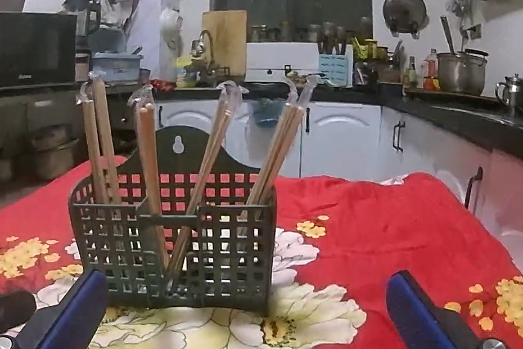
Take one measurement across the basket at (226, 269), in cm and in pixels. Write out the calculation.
True span ≈ 17.1 cm
Opposite edges: (167, 306), (177, 126)
Span in pixels = sqrt((177 - 167)^2 + (306 - 126)^2) = 180 px
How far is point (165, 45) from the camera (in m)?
2.159
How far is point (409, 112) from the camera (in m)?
1.072
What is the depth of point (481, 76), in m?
1.124
